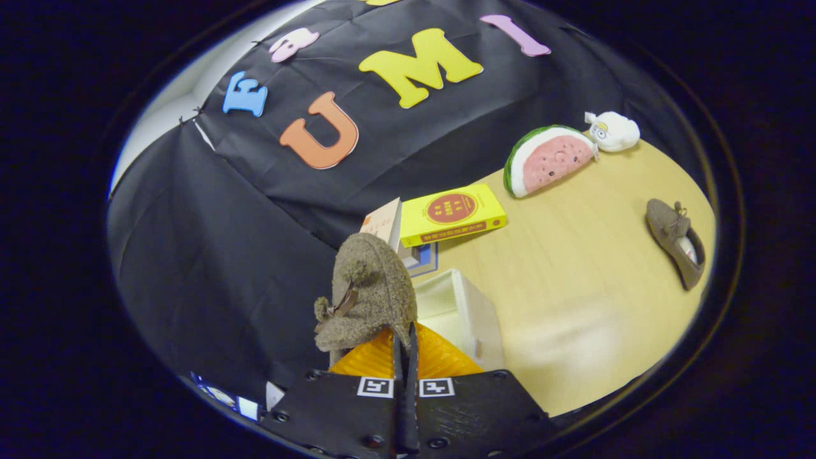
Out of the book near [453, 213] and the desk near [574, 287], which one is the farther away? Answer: The book, by depth.
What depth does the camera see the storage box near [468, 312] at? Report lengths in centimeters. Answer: It's roughly 22.2 cm from the lens.
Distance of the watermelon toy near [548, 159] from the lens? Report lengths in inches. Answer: It's roughly 15.7 in from the lens.
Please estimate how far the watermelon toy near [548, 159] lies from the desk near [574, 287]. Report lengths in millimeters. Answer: Estimated: 352 mm.
